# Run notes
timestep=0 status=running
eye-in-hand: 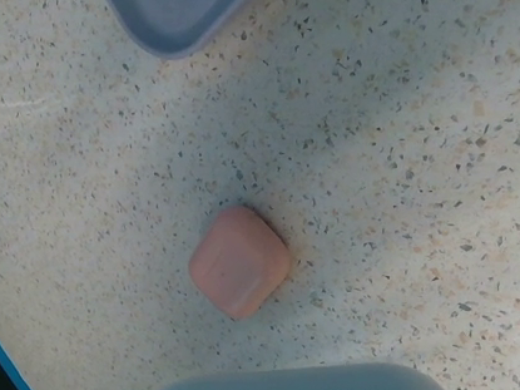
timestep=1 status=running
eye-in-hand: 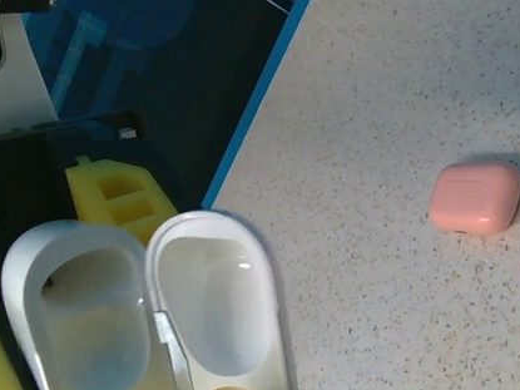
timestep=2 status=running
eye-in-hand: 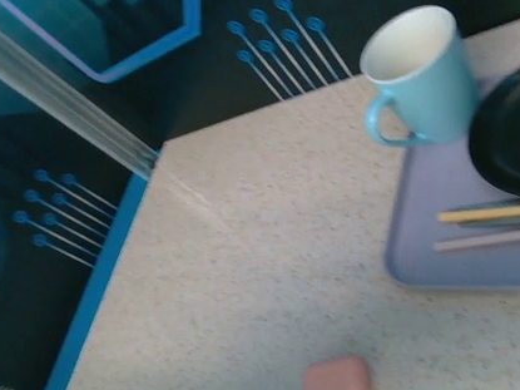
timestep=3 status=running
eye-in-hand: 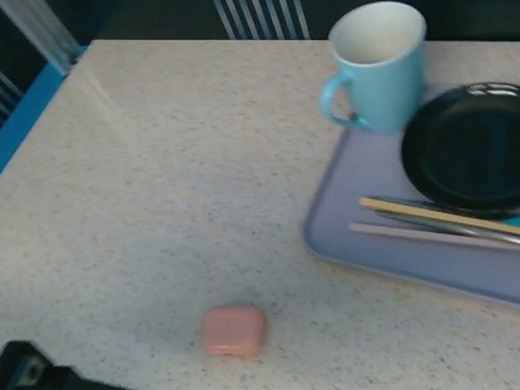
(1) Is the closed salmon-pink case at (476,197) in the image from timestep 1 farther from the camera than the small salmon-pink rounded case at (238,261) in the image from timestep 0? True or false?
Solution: true
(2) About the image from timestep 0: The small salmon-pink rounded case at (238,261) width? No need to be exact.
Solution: 4 cm
